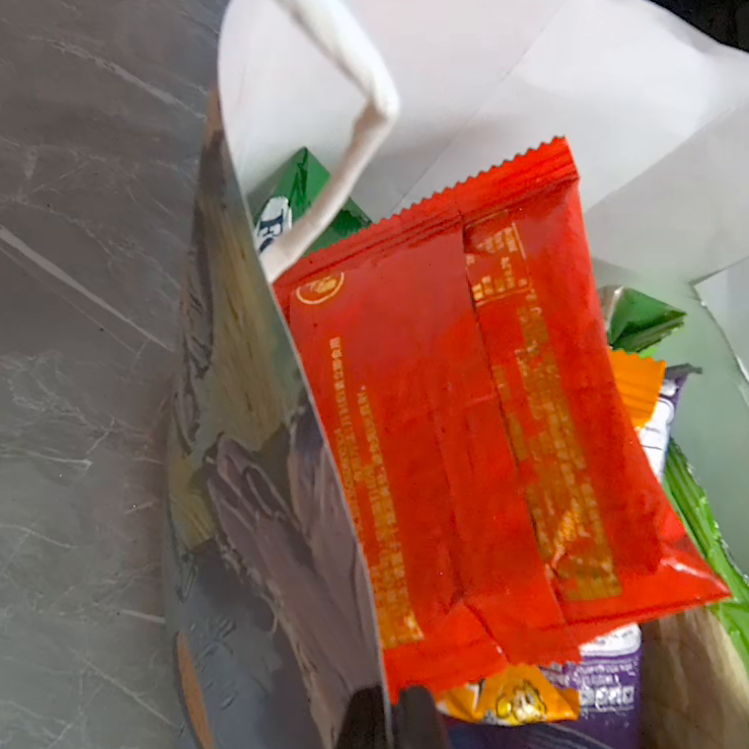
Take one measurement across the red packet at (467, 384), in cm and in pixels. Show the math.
True size ≈ 9.6 cm
Opposite edges: (406, 211), (566, 661)
Apparent size = sqrt((566 - 406)^2 + (661 - 211)^2) = 478 px
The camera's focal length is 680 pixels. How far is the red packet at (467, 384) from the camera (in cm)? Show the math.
Distance from the camera = focal length * true size / apparent size = 680 * 9.6 / 478 = 13.7 cm
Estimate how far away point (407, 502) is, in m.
0.137
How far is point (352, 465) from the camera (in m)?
0.144
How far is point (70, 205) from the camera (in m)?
0.364
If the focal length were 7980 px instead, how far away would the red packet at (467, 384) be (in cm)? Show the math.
Distance from the camera = focal length * true size / apparent size = 7980 * 9.6 / 478 = 160.3 cm
